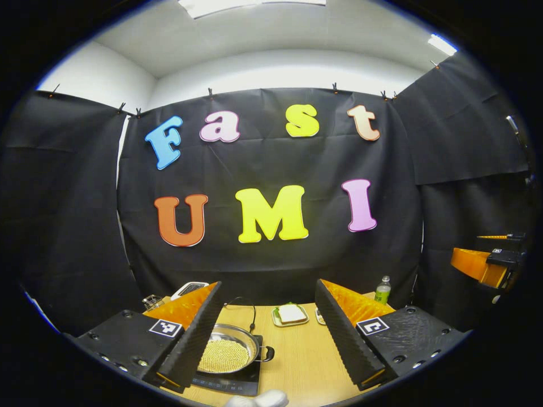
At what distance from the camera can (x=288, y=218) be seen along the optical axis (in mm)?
805

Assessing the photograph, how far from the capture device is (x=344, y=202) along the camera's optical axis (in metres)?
0.805

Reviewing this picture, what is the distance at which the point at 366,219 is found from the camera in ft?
2.591

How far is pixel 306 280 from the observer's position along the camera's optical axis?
774 millimetres

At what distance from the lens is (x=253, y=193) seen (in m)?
0.815

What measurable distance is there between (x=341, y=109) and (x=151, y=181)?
114.4 cm

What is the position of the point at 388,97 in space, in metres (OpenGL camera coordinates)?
(0.820, 0.855, -0.856)

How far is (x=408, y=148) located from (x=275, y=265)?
104.8cm

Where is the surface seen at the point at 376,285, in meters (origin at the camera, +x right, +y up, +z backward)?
(0.560, -0.497, -0.752)

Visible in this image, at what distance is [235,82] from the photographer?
2.905 feet

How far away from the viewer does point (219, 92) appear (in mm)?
874

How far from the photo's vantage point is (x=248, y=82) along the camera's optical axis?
0.885 m

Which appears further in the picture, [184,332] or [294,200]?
[294,200]

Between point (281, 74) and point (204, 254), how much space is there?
1296 mm

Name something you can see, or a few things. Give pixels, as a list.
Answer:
- pot (228, 354)
- induction cooktop (228, 383)
- tabletop (302, 362)
- small loop handle (269, 354)

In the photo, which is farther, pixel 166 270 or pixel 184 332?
pixel 166 270

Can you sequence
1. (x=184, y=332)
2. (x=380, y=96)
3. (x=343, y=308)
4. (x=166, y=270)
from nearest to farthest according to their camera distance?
(x=184, y=332), (x=343, y=308), (x=166, y=270), (x=380, y=96)

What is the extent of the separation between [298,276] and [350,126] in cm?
91.9
